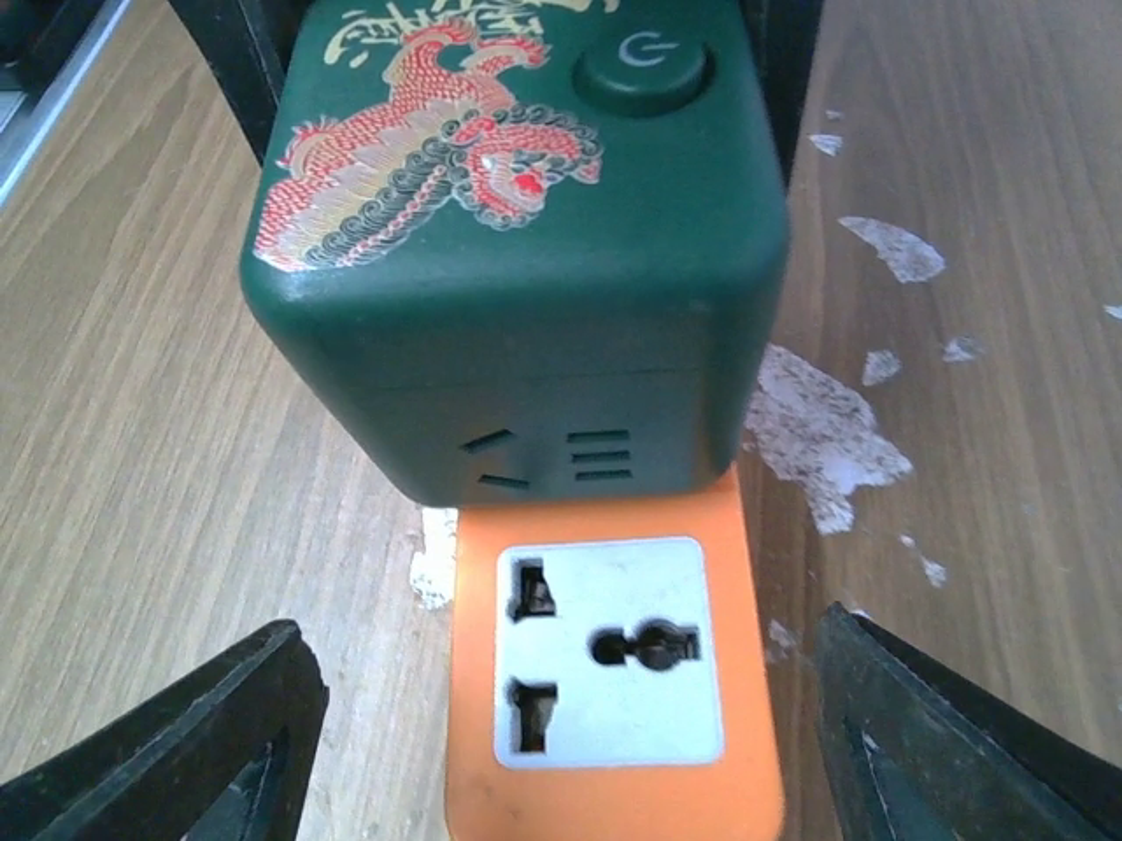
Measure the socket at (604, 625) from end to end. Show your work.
Real size ≈ 3.2 cm
Edge pixels: (602, 542), (609, 766)
Size in the image = sqrt((609 - 602)^2 + (766 - 542)^2) = 224 px
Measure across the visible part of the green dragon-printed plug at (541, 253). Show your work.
Real size ≈ 5.3 cm
Edge pixels: (244, 253), (786, 253)
Size in the image = 786 - 244 = 542 px
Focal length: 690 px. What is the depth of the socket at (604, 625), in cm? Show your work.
Distance from the camera = focal length * real size / size in the image = 690 * 3.2 / 224 = 9.9 cm
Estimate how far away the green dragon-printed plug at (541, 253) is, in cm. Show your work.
Distance from the camera = focal length * real size / size in the image = 690 * 5.3 / 542 = 6.7 cm
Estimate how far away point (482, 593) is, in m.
0.109
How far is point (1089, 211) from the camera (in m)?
0.168
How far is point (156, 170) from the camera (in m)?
0.217
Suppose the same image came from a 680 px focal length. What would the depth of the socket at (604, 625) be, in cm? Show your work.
Distance from the camera = focal length * real size / size in the image = 680 * 3.2 / 224 = 9.7 cm
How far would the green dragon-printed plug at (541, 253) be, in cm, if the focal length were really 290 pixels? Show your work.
Distance from the camera = focal length * real size / size in the image = 290 * 5.3 / 542 = 2.8 cm
